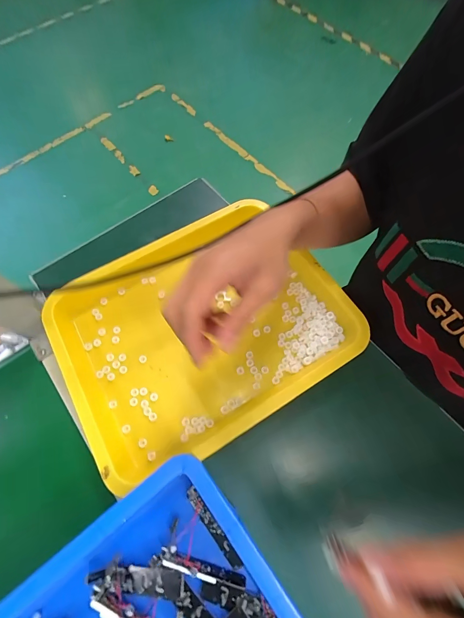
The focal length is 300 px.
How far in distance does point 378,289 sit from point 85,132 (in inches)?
74.16

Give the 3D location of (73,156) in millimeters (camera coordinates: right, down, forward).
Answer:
(-838, -808, 1566)

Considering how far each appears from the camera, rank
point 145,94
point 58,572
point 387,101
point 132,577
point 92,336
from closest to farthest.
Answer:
point 58,572, point 132,577, point 387,101, point 92,336, point 145,94

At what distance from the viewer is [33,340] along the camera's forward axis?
37.4 centimetres

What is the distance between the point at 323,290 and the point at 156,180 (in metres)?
1.543

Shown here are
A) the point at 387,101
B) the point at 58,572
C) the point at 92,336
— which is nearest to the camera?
the point at 58,572

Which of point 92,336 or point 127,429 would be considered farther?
point 92,336

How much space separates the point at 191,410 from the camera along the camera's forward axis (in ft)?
1.113

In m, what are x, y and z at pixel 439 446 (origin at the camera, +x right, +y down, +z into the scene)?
(0.255, 0.169, 0.364)

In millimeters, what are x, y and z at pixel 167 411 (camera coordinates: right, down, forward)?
(-74, 118, 339)

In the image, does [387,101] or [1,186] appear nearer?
[387,101]

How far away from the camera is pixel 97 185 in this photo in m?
1.596

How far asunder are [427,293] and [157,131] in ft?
5.746

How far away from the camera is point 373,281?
1.314ft

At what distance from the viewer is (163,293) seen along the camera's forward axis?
0.396 m

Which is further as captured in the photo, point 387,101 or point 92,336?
point 92,336

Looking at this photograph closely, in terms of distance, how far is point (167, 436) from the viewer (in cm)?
32.9

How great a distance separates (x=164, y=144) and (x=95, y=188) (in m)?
0.448

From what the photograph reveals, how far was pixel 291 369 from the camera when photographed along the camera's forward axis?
352 mm

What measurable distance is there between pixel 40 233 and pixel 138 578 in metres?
1.783

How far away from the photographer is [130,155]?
5.233ft

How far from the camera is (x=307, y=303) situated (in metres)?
0.387

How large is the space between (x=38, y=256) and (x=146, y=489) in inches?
68.23
